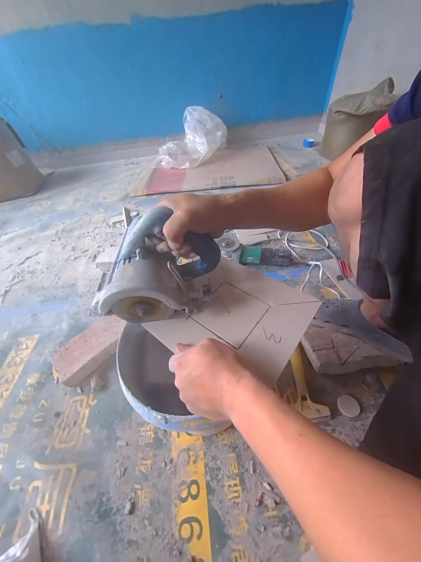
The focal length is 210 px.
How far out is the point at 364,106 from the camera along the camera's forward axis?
1.11 metres

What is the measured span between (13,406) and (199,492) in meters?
0.49

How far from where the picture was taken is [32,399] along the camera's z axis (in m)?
0.52

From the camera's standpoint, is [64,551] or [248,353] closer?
[248,353]

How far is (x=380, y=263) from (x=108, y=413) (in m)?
0.60

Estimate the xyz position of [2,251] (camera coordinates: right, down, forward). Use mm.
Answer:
(-981, -137, 981)

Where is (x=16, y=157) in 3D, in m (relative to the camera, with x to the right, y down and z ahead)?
(-1.177, -0.749, 1.266)

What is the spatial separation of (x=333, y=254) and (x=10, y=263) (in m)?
1.35

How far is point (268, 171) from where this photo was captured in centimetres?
136.2

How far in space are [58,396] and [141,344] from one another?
0.34 meters

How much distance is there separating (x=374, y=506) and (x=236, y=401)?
0.12 meters

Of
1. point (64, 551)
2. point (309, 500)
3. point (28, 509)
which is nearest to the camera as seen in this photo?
point (309, 500)

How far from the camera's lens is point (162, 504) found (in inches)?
14.98

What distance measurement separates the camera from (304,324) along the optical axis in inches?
12.88

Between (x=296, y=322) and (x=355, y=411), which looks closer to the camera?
(x=296, y=322)

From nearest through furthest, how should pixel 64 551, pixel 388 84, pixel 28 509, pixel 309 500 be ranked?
pixel 309 500
pixel 64 551
pixel 28 509
pixel 388 84

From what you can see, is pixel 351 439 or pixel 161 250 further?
pixel 351 439

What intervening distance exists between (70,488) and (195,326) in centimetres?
41.1

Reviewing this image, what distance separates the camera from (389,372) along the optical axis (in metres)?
0.48

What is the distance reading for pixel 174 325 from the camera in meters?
0.35

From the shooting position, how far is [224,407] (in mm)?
228

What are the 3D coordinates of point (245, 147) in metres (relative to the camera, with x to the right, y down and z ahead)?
(0.303, -1.153, 1.797)

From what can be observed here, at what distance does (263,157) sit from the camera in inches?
62.68
